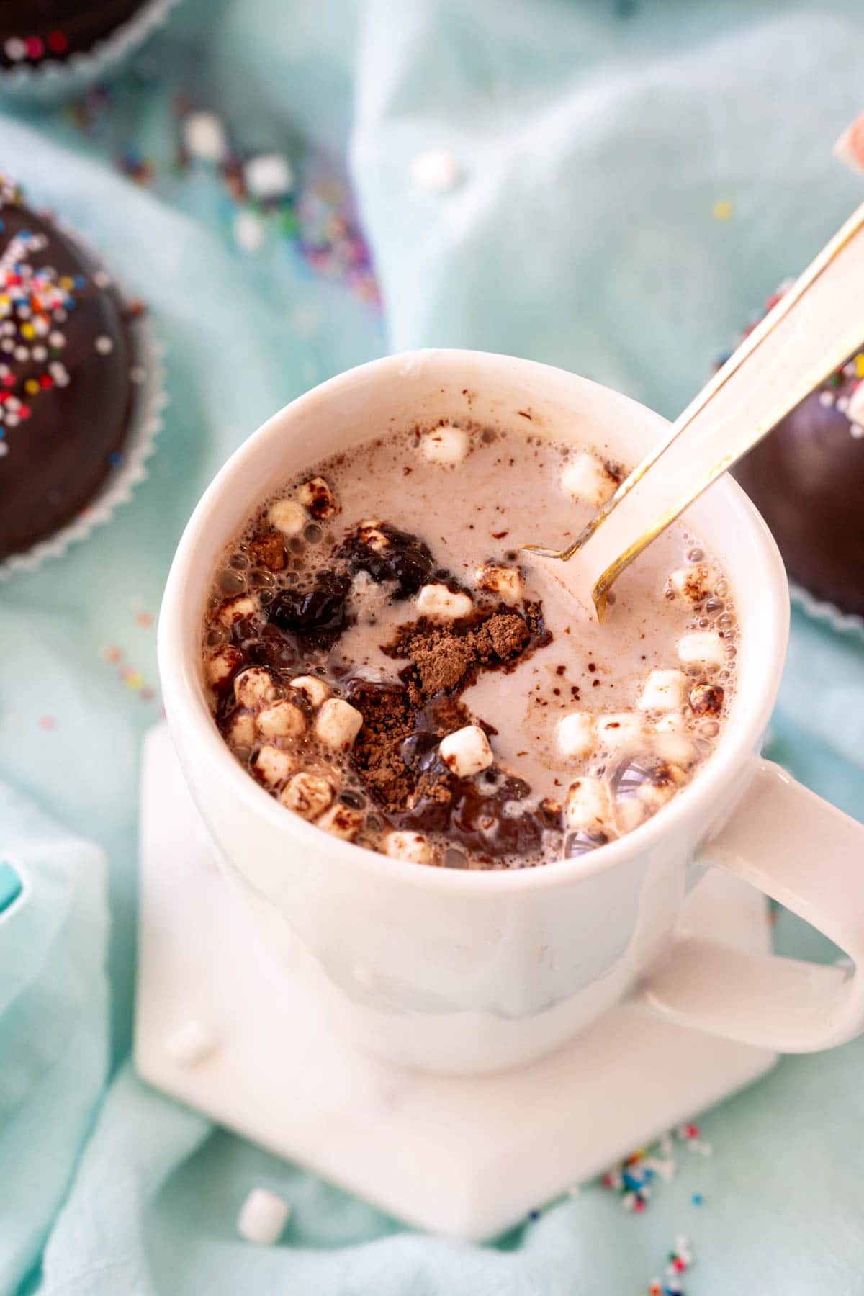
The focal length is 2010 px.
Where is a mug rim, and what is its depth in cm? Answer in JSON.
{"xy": [402, 871], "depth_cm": 25.6}
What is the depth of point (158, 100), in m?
0.477
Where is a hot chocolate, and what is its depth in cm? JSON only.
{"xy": [460, 654], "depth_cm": 29.1}
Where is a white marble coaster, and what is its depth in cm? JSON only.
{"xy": [368, 1099], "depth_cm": 33.5}
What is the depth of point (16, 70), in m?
0.451
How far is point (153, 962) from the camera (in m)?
0.350
